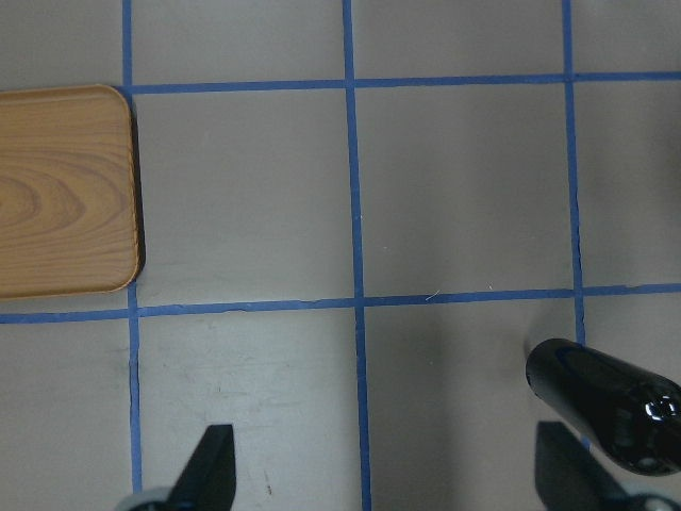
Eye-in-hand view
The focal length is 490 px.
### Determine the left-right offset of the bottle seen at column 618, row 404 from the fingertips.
right: 7.3 in

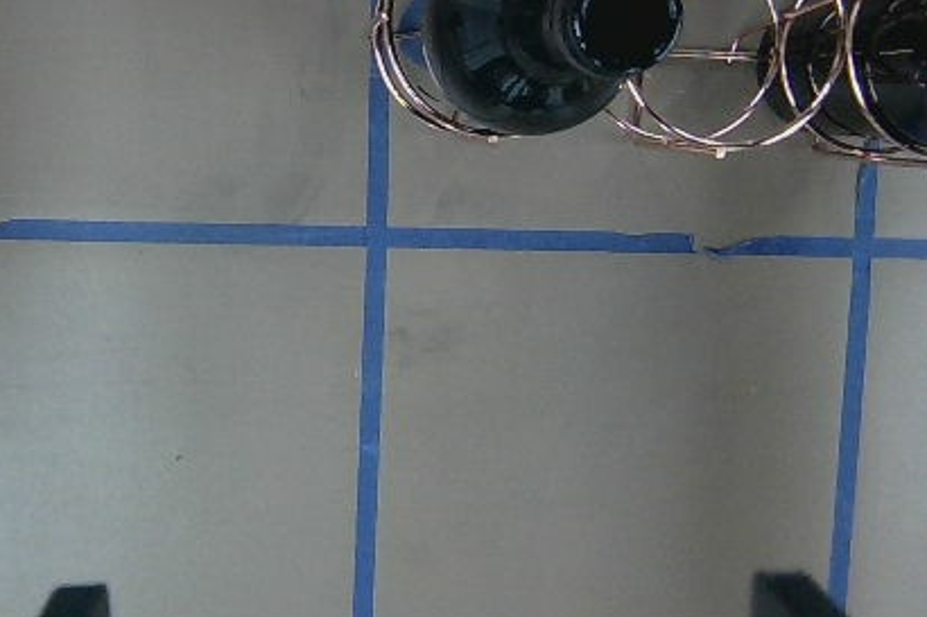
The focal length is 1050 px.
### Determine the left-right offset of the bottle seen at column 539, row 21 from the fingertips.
right: 1.5 in

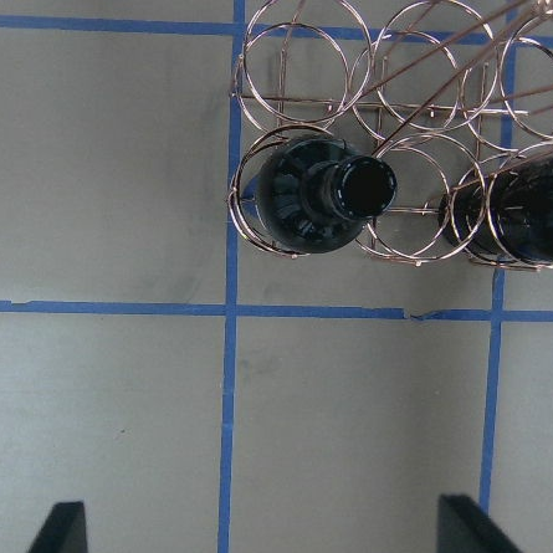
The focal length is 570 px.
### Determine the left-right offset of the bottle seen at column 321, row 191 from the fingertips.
right: 1.5 in

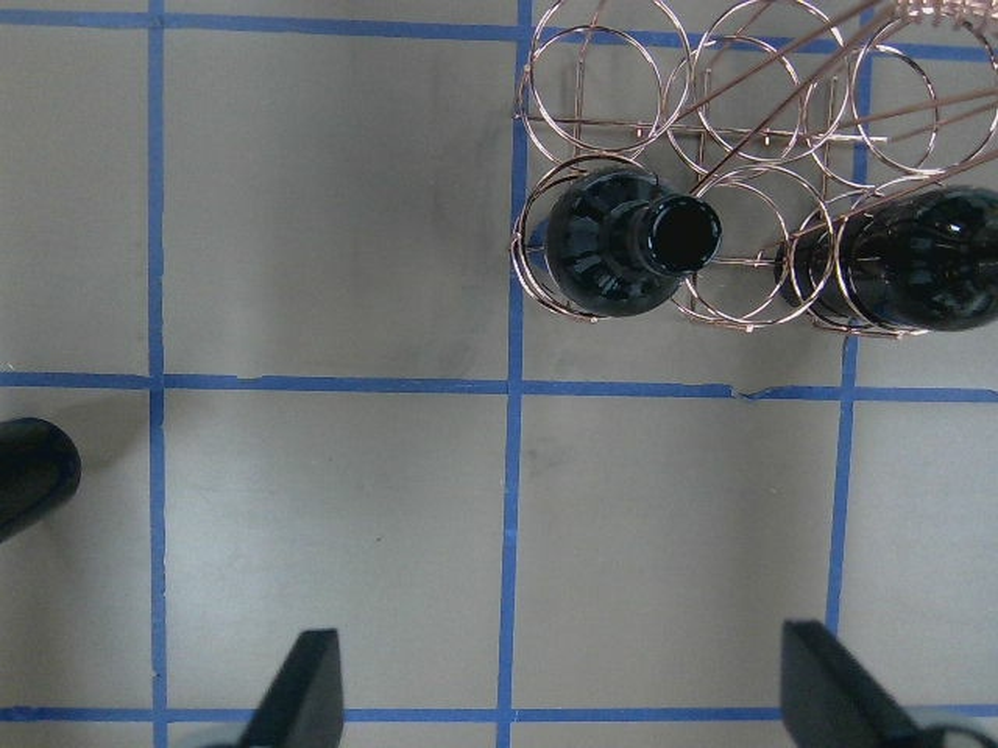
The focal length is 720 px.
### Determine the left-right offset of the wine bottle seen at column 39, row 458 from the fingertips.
left: 11.9 in

